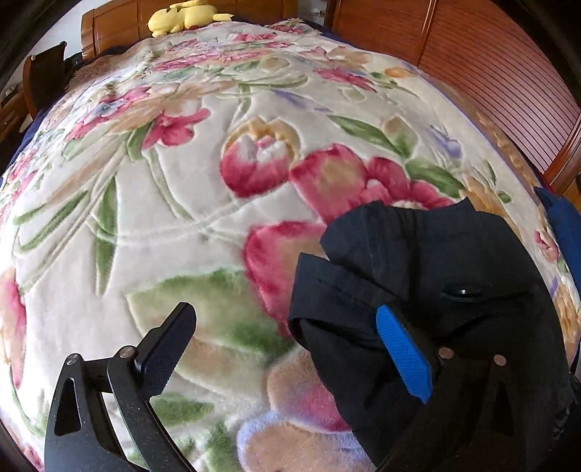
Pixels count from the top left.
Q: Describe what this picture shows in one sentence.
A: A robot gripper with black fingers reaches over a bed with a floral cover, where a dark piece of clothing lies on the right and a yellow plush toy sits at the far end.
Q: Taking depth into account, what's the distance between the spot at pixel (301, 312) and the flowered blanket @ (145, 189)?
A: 7.0 inches
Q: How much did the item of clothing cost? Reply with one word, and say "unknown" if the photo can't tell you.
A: Unknown
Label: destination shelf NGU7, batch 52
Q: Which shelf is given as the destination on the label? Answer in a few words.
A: Shelf NGU7
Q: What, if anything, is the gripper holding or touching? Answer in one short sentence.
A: The gripper's right finger appears to be touching the dark cloth.
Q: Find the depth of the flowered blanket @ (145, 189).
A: 7.1 inches
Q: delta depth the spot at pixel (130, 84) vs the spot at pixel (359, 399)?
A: 10.1 inches
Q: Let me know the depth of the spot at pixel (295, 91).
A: 11.7 inches
